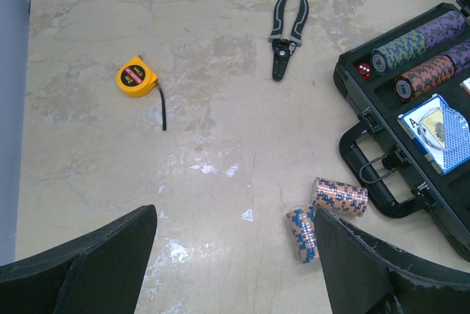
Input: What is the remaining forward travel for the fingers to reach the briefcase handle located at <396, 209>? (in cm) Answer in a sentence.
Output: Along the tool axis, the briefcase handle located at <396, 209> sits beyond the tool tip by 13.3 cm.
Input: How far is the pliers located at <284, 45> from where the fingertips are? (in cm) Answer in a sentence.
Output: Measured at the fingertips, my distance to the pliers located at <284, 45> is 40.8 cm.
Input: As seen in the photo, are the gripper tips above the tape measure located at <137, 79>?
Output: No.
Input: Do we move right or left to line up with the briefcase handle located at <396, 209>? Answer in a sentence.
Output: Aligning the TCP with the briefcase handle located at <396, 209> requires a shift to the right.
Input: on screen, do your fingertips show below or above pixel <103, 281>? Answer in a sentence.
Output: The fingertips appear above pixel <103, 281> in the photo.
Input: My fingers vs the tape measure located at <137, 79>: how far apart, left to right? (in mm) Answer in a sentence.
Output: The left-right offset of the tape measure located at <137, 79> with respect to the end effector is 171 mm left.
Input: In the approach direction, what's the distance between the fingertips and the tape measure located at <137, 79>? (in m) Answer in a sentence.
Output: In the pointing direction, the distance still to close between the jaws and the tape measure located at <137, 79> is 0.327 m.
